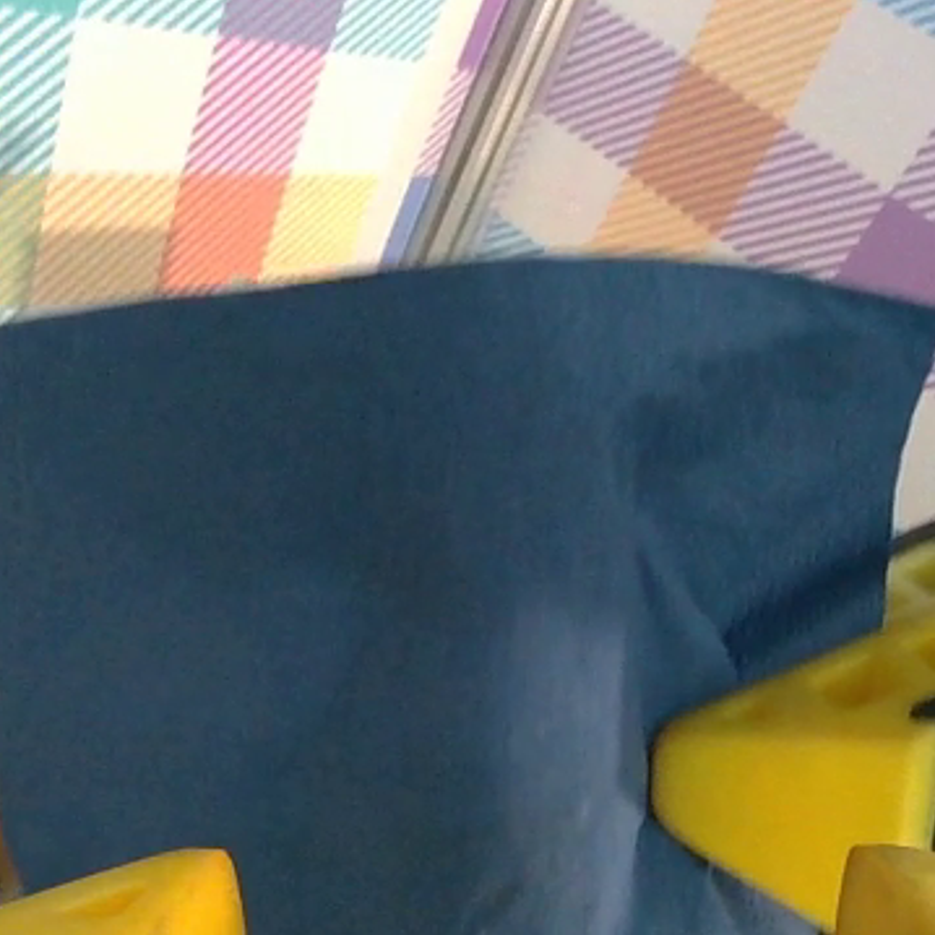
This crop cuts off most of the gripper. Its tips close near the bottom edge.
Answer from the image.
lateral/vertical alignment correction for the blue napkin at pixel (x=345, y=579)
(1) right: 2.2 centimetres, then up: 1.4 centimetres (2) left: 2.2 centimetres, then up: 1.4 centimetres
(2) left: 2.2 centimetres, then up: 1.4 centimetres
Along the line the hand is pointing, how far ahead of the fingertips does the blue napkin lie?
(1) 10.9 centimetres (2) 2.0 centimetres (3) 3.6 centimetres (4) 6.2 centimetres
(3) 3.6 centimetres
